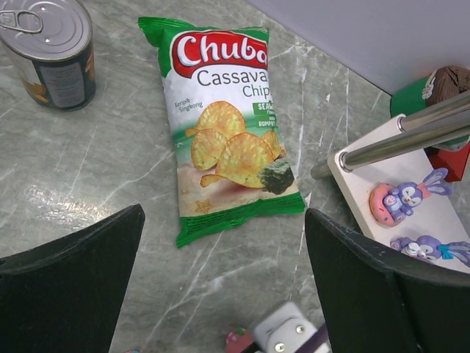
Give me the fingertip distance to the chip bag @ (236, 176). Roughly is fine. About 18 centimetres
Question for the scene: gripper goes 8.1 centimetres ahead in its facing direction — is the dark metal can still beyond it? Yep
Looking at the image, does the dark metal can sit to the right of the end effector? Nope
